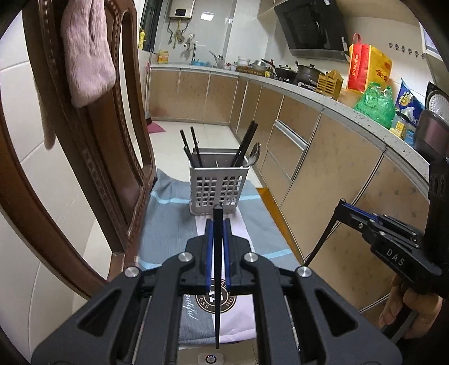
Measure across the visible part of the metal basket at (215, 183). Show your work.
Real size ≈ 13.5 cm
Opposite edges: (190, 181), (244, 181)
Size in pixels = 244 - 190 = 54 px
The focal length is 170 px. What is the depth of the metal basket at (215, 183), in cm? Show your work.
Depth = focal length · real size / size in pixels = 170 · 13.5 / 54 = 42.5 cm
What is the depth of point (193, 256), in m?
0.078
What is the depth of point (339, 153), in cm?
61.2
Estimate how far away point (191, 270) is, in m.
0.073
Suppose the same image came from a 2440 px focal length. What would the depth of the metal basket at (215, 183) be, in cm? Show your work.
Depth = focal length · real size / size in pixels = 2440 · 13.5 / 54 = 610.0 cm
